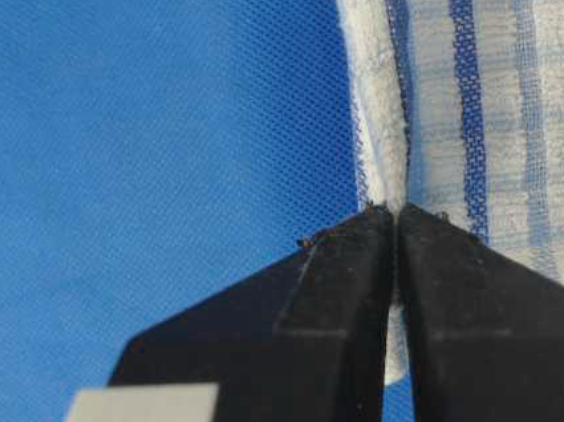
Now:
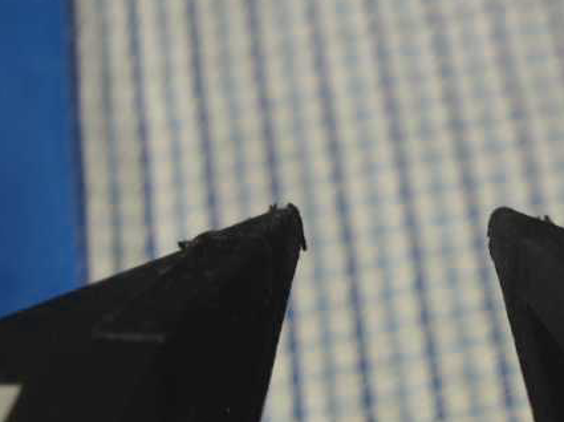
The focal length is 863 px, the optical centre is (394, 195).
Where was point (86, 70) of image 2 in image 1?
out of view
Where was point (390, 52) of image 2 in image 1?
out of view
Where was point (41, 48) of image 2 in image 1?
out of view
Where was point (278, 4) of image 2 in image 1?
out of view
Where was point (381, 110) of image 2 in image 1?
out of view
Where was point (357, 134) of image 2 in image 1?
out of view
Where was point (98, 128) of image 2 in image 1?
out of view
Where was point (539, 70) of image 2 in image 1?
out of view
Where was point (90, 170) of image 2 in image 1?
out of view
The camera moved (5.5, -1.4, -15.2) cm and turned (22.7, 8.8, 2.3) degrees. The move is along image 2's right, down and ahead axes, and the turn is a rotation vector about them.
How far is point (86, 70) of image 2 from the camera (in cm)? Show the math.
Match in image 1: out of view, so can't triangulate
Depth by eye ≈ 38.4 cm
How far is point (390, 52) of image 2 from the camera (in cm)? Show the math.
Match in image 1: out of view, so can't triangulate
Depth by eye ≈ 38.7 cm
